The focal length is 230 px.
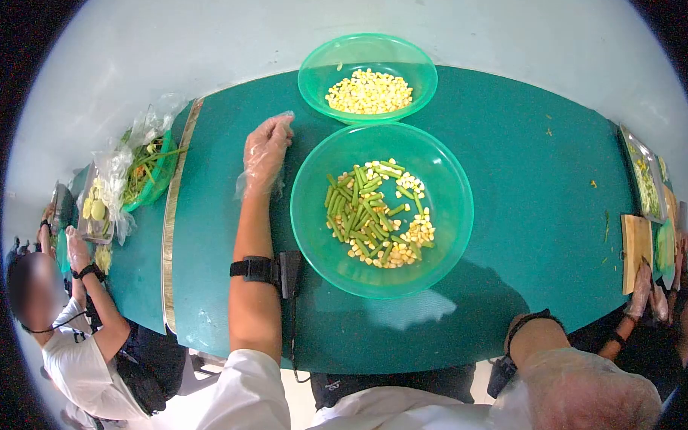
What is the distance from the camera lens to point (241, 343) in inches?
10.37

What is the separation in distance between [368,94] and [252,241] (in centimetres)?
32.6

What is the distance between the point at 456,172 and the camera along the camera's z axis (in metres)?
0.28

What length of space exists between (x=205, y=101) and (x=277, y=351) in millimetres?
600

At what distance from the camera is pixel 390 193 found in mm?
356

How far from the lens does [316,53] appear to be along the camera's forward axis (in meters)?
0.36

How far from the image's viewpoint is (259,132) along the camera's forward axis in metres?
0.34

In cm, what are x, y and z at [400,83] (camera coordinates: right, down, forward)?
(10.6, -26.3, 39.8)

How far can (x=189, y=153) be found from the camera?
444 millimetres

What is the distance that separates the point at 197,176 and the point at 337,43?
1.310 ft

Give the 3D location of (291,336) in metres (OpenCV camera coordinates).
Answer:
(-0.082, 0.183, 0.311)

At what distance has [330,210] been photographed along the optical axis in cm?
35.0

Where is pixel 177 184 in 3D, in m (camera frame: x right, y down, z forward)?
(-0.383, -0.078, 0.429)

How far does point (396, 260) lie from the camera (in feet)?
1.08

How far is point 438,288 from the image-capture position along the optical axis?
0.32 m
